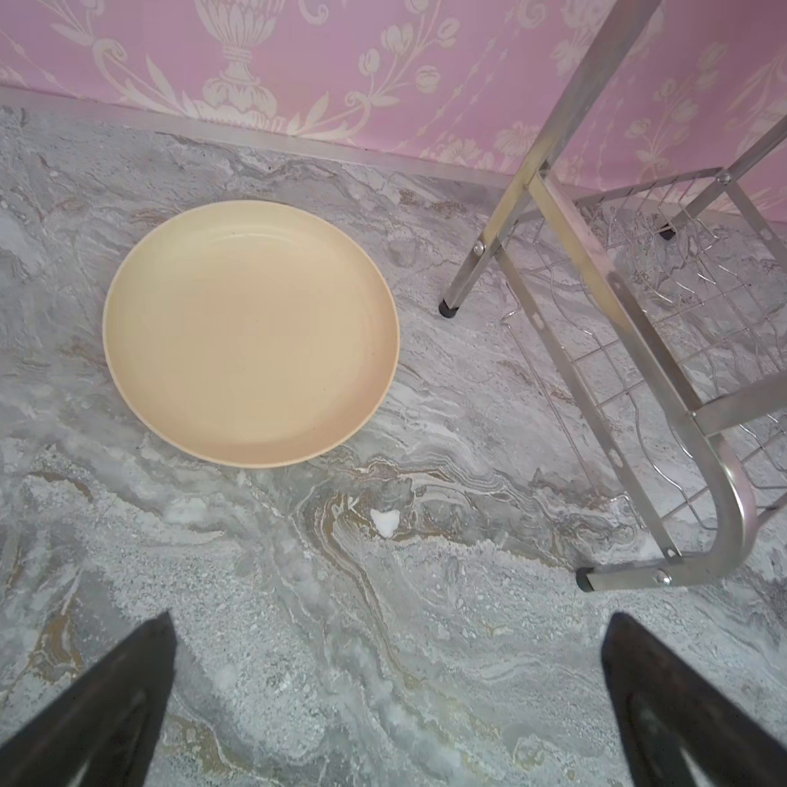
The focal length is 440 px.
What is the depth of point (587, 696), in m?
0.300
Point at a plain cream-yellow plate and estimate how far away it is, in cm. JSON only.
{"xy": [251, 318], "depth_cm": 33.6}
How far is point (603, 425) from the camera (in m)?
0.283
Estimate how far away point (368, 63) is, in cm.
38.8
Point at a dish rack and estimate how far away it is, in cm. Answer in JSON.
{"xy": [723, 403], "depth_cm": 19.9}
